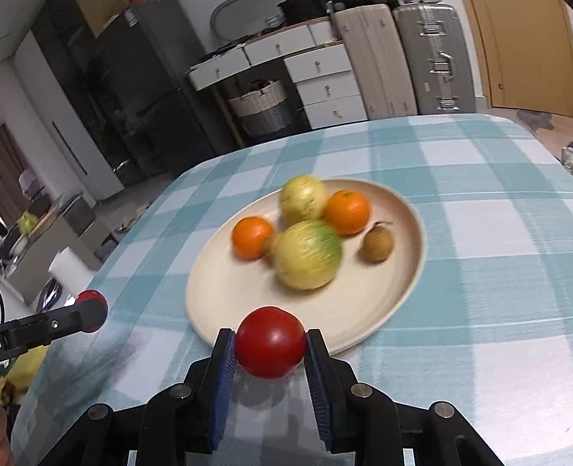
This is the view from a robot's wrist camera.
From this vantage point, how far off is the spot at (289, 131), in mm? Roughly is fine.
1829mm

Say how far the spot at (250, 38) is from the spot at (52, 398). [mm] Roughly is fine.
1933mm

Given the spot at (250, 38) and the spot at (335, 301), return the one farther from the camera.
The spot at (250, 38)

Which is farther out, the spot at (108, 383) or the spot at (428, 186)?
The spot at (428, 186)

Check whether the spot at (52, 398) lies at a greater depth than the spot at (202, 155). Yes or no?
No

